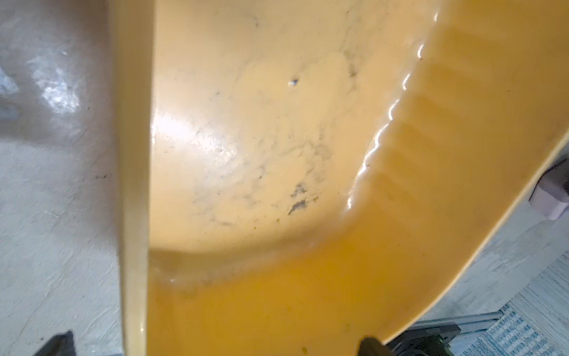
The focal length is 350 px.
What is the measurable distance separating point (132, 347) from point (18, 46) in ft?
0.280

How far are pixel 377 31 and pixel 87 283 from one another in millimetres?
167

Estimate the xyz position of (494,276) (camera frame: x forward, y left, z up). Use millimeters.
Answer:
(547, -277, -123)

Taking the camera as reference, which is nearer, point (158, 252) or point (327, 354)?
point (158, 252)

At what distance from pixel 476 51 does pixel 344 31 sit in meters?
0.058

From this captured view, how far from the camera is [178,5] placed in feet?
0.345

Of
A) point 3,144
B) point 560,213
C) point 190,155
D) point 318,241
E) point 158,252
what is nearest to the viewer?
point 3,144

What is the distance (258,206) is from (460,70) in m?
0.108

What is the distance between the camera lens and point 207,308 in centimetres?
18.1

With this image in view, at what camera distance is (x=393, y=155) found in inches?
7.93

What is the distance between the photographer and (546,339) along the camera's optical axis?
719mm

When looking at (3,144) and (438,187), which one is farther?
(438,187)

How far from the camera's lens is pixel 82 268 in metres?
0.150

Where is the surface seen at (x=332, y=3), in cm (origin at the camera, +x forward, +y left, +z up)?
(13.5, -1.7, 6.1)

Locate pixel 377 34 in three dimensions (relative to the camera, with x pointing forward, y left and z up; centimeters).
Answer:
(15.5, -3.8, 5.7)

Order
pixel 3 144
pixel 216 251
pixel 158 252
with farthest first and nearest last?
pixel 216 251 > pixel 158 252 > pixel 3 144

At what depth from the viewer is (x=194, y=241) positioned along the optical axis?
17.2 cm

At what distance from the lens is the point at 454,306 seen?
0.544 m

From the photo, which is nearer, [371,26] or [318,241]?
[371,26]

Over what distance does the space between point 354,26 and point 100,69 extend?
0.099 meters

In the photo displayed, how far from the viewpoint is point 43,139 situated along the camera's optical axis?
0.108m

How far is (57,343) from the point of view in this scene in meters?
0.081

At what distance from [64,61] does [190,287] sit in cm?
12.2
